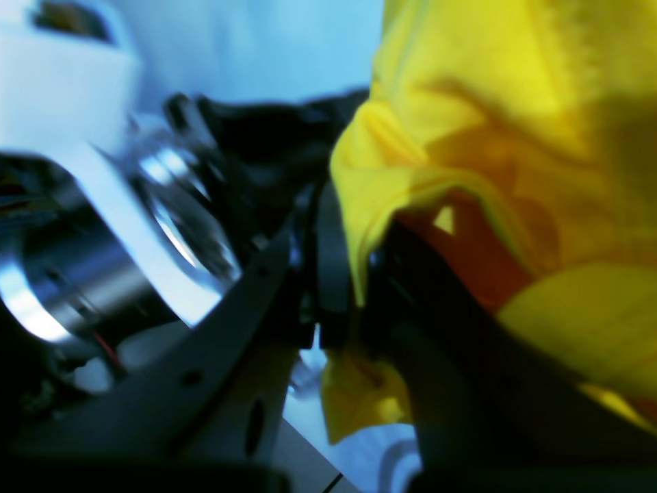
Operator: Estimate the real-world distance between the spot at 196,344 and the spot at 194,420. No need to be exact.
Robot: 17 millimetres
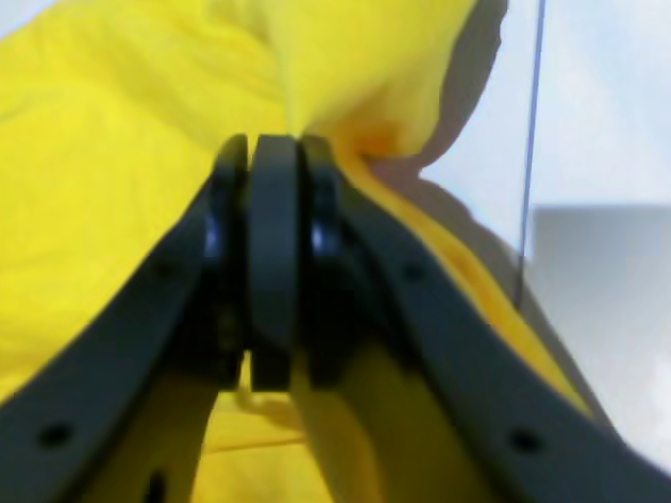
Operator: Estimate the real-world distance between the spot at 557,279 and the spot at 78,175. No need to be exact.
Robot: 173 millimetres
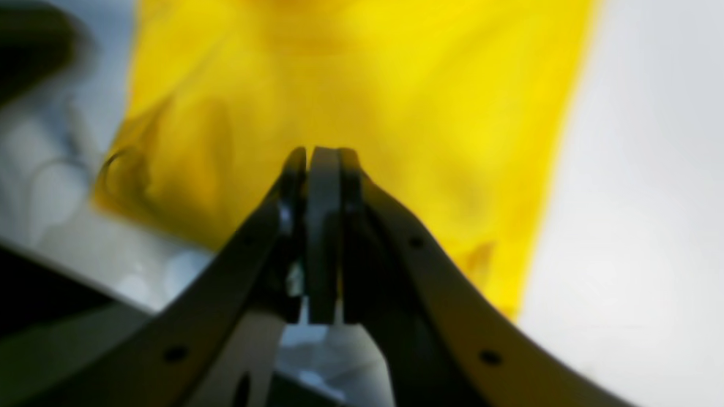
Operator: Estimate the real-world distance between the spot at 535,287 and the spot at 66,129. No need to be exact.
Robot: 306 millimetres
